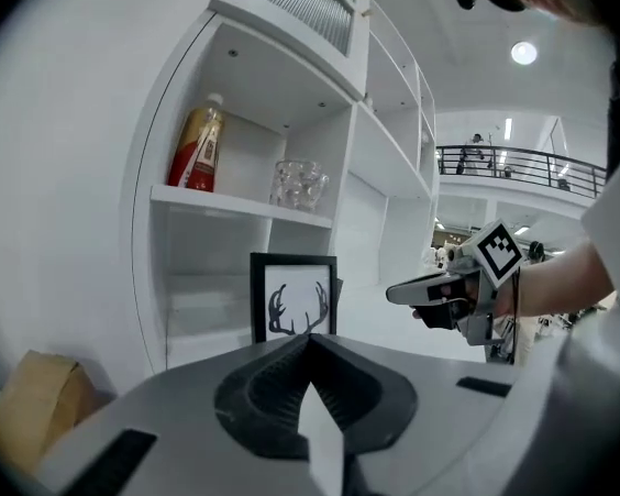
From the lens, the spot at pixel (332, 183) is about 287 millimeters away.
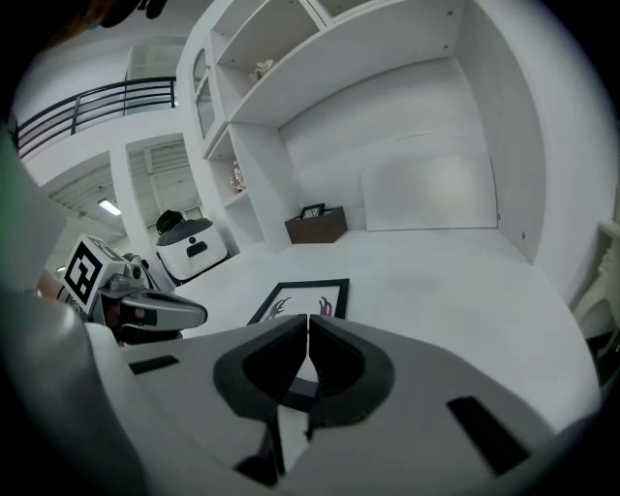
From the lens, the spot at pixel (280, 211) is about 555 millimeters away.
